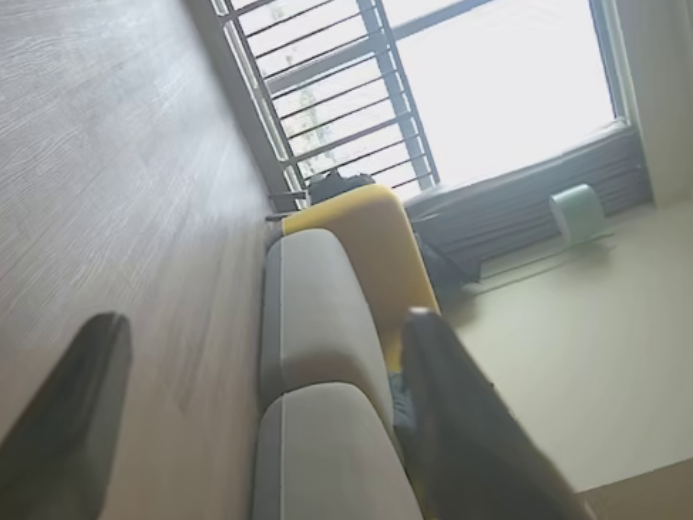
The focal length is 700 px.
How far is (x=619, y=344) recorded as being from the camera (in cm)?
311.3

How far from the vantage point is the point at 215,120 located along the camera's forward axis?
2901 mm

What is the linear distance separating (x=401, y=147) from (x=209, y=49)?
1.188 m

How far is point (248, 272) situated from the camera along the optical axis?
2482 mm

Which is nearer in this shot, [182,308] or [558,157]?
[182,308]

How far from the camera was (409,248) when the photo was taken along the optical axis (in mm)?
3034

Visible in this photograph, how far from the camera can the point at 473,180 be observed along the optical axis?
3.910m

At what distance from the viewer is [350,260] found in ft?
9.838

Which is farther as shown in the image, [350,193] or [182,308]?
[350,193]

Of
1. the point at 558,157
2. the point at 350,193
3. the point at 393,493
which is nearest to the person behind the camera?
the point at 393,493

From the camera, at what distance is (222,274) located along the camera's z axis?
7.080 ft

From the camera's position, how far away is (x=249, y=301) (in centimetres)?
236.5

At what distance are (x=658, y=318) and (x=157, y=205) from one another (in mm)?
2345

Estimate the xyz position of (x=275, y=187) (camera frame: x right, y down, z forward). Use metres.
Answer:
(-0.365, -0.370, 3.533)

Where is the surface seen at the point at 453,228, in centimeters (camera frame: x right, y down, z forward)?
(57.5, -17.6, 392.2)

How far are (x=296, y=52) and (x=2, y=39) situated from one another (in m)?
2.510

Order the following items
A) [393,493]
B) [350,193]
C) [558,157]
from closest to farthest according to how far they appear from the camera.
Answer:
[393,493]
[350,193]
[558,157]

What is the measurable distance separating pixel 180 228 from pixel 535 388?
1.777 meters

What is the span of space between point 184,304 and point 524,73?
2.758 m

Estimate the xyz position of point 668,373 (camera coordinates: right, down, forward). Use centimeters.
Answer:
(125.0, 44.4, 285.9)

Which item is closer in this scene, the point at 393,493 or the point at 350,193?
the point at 393,493

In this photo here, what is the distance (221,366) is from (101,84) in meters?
0.770

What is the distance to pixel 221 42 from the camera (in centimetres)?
333.2
